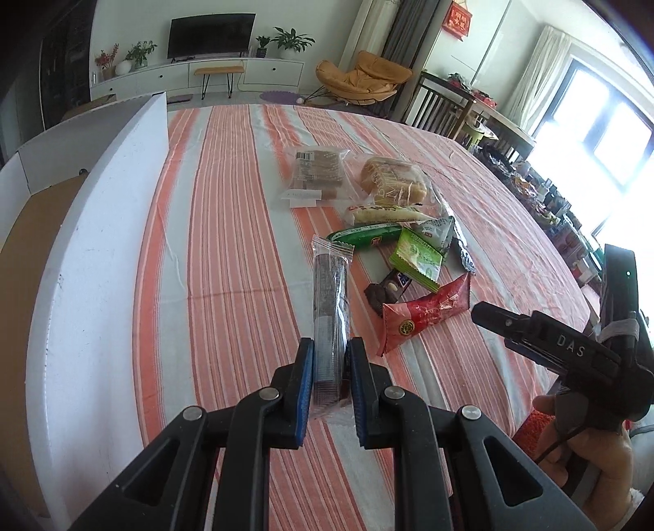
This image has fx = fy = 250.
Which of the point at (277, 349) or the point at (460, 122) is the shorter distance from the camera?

point at (277, 349)

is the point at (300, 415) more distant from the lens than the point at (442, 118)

No

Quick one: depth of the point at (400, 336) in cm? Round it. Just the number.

19

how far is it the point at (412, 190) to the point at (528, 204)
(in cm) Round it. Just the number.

71

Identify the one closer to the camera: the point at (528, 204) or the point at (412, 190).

point at (412, 190)

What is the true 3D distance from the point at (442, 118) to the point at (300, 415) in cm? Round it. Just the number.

242

